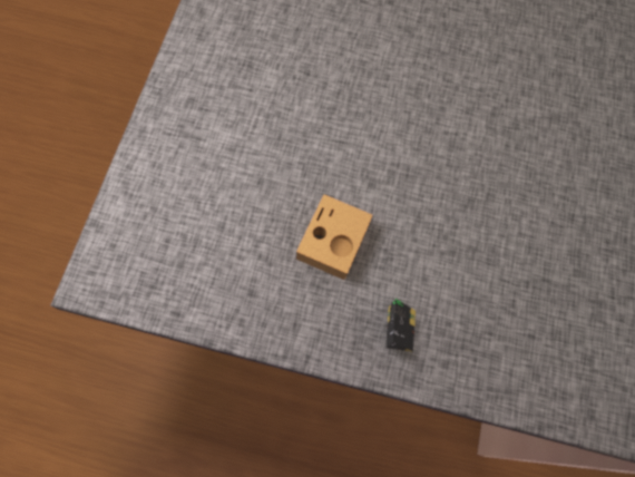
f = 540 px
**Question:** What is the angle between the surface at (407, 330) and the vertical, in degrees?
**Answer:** about 36 degrees

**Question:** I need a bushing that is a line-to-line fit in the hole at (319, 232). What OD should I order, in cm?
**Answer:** about 2.1 cm

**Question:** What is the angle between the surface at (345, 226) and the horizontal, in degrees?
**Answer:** about 0 degrees

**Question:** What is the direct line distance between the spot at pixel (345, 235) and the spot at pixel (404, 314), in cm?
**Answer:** about 14.5 cm

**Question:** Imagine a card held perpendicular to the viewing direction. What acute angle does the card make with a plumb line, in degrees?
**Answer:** about 70 degrees

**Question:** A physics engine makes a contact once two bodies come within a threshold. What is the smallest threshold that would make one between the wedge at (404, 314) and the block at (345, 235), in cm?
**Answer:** about 7.8 cm

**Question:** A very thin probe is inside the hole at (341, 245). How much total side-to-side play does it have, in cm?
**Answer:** about 3.5 cm

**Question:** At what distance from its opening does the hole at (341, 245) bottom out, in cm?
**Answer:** about 1.6 cm

